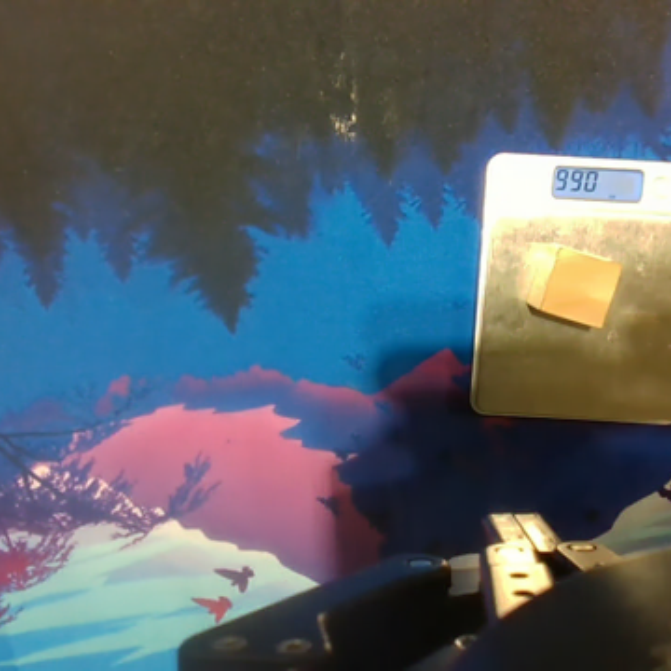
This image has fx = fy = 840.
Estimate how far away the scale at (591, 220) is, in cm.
40.4
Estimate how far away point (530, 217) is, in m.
0.40
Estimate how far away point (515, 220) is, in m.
0.40
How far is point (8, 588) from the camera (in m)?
0.44
